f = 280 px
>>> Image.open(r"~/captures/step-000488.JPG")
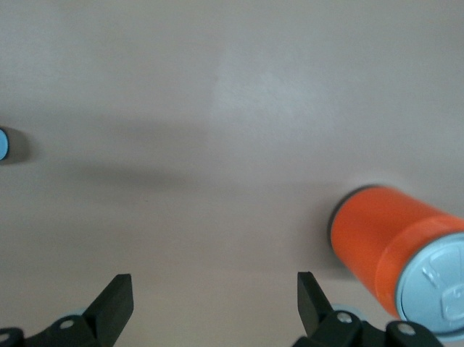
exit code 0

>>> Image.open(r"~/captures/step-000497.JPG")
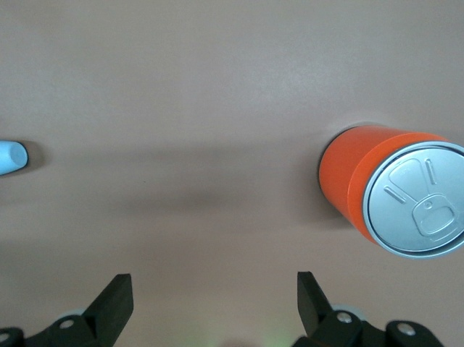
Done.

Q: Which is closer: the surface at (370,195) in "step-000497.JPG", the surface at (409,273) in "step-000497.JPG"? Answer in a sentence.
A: The surface at (370,195) in "step-000497.JPG" is nearer.
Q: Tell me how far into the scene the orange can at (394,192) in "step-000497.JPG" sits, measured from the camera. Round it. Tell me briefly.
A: About 37 cm from the camera.
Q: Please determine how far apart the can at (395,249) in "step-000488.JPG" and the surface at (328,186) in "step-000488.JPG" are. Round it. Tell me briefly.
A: 19 cm or so.
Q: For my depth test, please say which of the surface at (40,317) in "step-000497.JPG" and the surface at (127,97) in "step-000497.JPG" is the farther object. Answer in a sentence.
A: It's the surface at (40,317) in "step-000497.JPG".
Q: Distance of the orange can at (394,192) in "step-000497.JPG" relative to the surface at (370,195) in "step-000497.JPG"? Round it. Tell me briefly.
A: Estimated: 3 cm.
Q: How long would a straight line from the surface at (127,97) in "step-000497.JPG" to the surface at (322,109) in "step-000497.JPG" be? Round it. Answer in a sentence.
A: It comes to 39 cm.
